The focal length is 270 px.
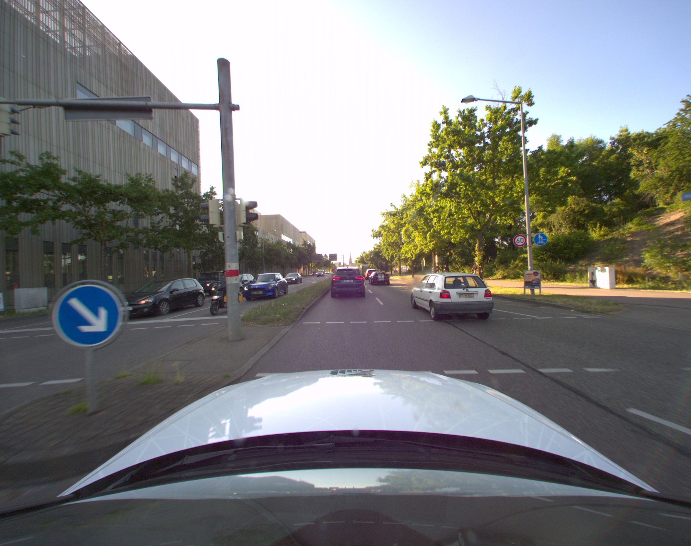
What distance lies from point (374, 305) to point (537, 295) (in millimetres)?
7560

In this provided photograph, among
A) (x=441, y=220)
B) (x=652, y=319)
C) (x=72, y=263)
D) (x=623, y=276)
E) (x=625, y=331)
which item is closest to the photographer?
(x=625, y=331)

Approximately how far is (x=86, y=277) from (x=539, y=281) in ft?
124

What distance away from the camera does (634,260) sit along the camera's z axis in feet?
54.4

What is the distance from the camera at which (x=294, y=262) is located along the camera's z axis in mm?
76957

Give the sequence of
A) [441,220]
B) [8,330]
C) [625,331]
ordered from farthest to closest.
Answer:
[441,220] → [8,330] → [625,331]

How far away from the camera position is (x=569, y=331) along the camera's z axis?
6135mm

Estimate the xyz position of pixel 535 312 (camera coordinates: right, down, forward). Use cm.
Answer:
(624, 128, 875)

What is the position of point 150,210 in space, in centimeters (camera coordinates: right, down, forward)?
(-1429, -453, 1959)

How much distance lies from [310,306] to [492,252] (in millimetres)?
31928

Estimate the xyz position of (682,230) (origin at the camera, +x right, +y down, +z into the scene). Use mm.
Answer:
(20934, -2639, 16339)

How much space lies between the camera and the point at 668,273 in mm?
14153

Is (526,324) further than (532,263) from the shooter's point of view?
No

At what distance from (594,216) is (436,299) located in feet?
81.1

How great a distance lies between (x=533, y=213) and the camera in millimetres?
29382

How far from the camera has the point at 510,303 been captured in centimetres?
1115

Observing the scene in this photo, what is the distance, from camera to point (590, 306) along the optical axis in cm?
903

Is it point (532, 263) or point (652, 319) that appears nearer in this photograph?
point (652, 319)

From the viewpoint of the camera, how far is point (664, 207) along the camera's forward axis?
64.6 ft

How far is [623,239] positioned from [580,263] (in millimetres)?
2960

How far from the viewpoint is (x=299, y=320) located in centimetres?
831

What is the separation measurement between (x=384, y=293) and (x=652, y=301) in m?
11.3

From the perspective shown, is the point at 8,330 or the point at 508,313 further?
the point at 8,330
